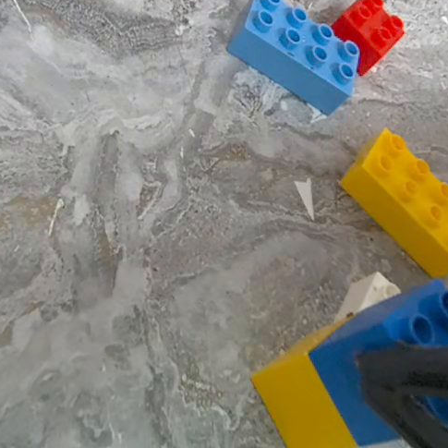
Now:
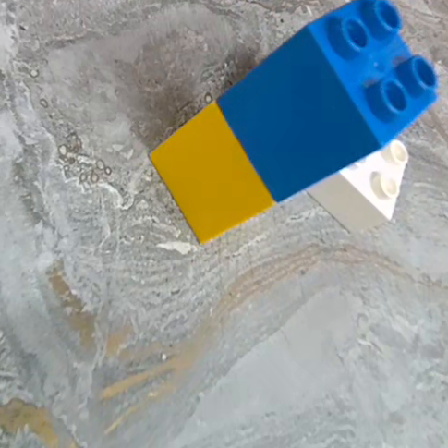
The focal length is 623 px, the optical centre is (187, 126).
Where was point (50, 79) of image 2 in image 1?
[175, 314]
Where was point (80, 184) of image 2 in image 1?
[197, 408]
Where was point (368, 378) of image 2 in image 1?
out of view
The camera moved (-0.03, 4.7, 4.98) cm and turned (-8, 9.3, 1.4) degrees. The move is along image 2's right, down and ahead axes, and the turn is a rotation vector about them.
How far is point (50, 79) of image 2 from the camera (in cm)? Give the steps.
Same point in image 1: (175, 314)
Lens distortion: small, but non-square pixels can throw off triangulation
Depth ≈ 18.8 cm
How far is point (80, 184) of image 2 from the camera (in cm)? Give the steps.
Same point in image 1: (197, 408)
Lens distortion: small, but non-square pixels can throw off triangulation
Depth ≈ 18.0 cm
